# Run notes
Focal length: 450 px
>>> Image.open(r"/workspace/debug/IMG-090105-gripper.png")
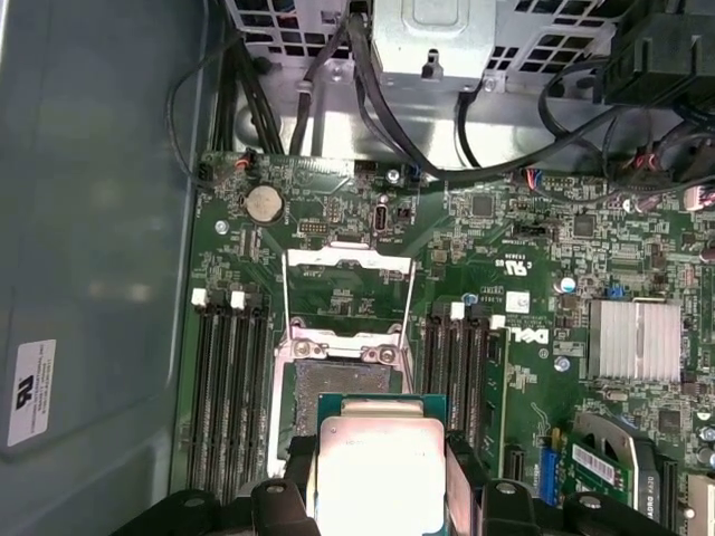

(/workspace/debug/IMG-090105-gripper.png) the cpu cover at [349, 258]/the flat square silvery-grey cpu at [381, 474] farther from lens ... The cpu cover.
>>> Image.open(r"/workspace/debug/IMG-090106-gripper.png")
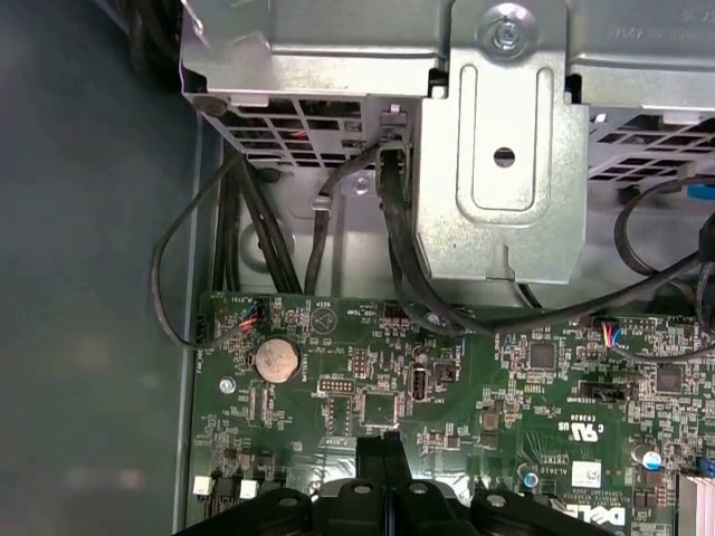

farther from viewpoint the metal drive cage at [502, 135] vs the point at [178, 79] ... The point at [178, 79].
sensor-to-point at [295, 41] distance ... 5.1 in.
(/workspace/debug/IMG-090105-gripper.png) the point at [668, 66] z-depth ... 7.1 in.
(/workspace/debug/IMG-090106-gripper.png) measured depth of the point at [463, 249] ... 5.0 in.
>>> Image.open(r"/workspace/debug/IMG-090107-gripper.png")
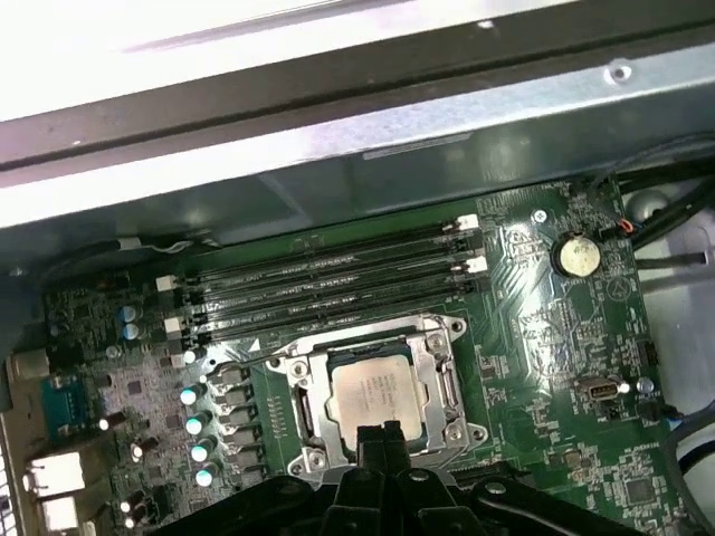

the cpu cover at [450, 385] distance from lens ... 8.6 in.
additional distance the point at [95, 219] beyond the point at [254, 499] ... 1.5 in.
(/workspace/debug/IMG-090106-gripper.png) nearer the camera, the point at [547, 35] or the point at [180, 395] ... The point at [547, 35].
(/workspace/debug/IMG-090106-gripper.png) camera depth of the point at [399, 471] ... 4.9 in.
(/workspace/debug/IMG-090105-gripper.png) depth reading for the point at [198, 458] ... 9.4 in.
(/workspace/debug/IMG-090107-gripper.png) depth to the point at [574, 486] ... 8.8 in.
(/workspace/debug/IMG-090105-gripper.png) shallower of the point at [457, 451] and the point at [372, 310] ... The point at [457, 451].
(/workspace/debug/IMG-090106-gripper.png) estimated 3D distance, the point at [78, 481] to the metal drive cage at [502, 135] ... 6.4 in.
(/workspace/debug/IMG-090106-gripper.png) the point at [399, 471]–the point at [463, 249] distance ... 2.6 in.
